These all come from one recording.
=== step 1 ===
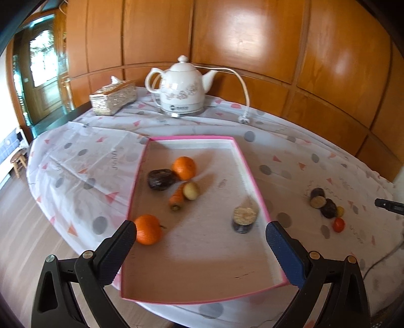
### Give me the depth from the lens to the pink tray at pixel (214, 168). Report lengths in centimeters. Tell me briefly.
Somewhere near 29.8 centimeters.

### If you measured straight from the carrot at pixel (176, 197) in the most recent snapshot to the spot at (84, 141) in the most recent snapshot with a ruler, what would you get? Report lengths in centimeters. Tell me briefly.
Approximately 37.1 centimeters.

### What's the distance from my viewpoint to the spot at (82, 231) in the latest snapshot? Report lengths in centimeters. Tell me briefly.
19.0 centimeters, roughly.

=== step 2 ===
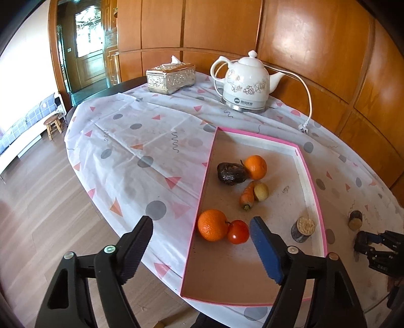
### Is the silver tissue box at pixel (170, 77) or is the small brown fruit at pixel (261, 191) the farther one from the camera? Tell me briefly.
It would be the silver tissue box.

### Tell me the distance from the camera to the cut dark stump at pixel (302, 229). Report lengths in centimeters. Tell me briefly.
17.3 centimeters from the camera.

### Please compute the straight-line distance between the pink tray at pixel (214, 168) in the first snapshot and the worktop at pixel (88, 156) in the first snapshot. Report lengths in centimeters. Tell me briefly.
I'd say 30.5 centimeters.

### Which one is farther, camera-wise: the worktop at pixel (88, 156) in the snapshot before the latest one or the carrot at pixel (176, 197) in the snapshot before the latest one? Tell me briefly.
Probably the worktop.

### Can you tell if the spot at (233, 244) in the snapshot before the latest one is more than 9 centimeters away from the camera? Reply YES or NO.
YES

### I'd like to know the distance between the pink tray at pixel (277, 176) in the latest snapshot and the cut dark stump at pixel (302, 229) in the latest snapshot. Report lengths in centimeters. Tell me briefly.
~11.6 centimeters

